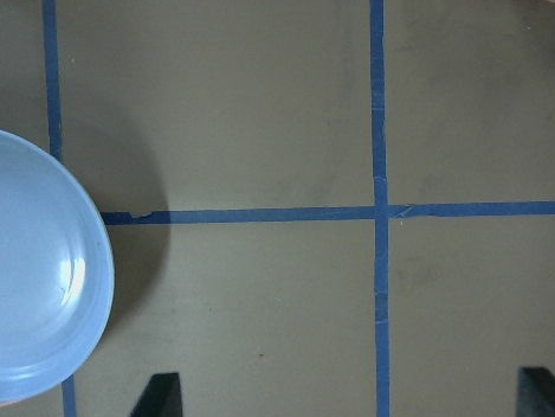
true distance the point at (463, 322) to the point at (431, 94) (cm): 17.3
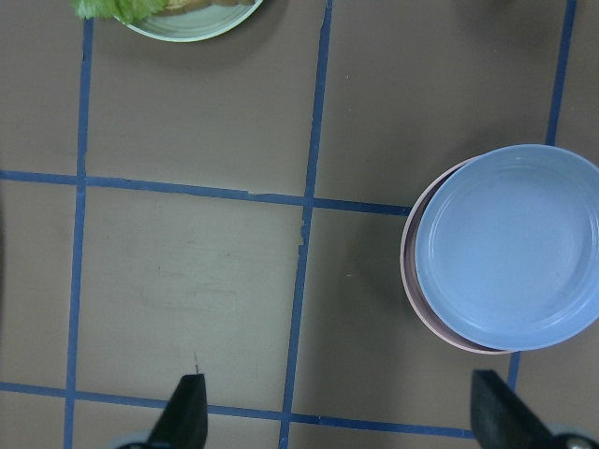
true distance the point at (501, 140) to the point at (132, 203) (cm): 39.3
